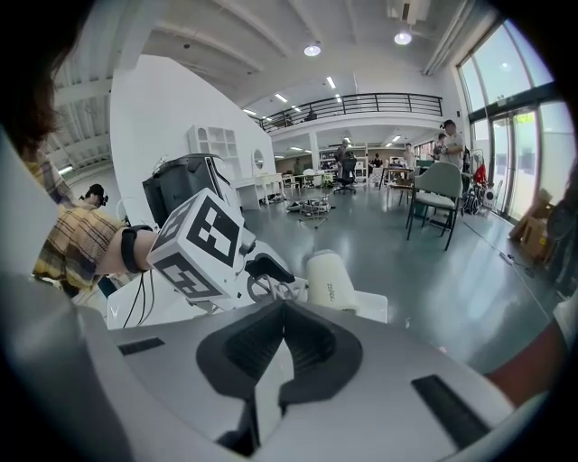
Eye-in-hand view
Are the camera and pixel (204, 165) separated by more than 70 centimeters? Yes or no? yes
Quick sanity check: pixel (358, 237) more than 100 centimeters out from the camera? Yes or no? yes
Report the depth value at pixel (319, 130). Measure in cm. 435 centimeters from the camera.
Estimate depth: pixel (300, 241). Measure in cm. Approximately 145 centimeters.
For this image, is the camera closer to pixel (269, 183) or not, when compared with pixel (206, 217)? Yes or no? no
